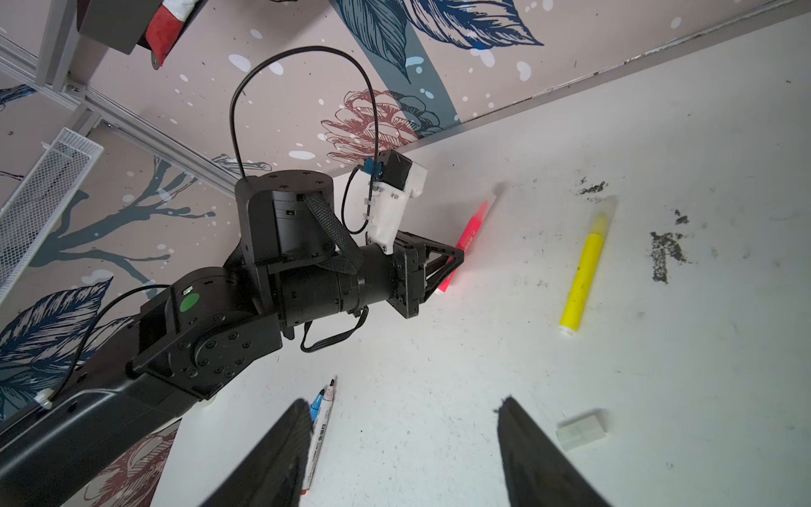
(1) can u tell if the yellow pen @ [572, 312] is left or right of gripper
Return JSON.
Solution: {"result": "right"}
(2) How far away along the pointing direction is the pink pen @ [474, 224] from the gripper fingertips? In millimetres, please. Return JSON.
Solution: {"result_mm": 279}
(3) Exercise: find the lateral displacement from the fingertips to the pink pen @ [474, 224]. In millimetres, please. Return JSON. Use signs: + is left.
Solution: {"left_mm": -88}
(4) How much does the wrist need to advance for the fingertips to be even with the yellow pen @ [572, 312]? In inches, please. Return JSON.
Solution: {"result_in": 6.2}
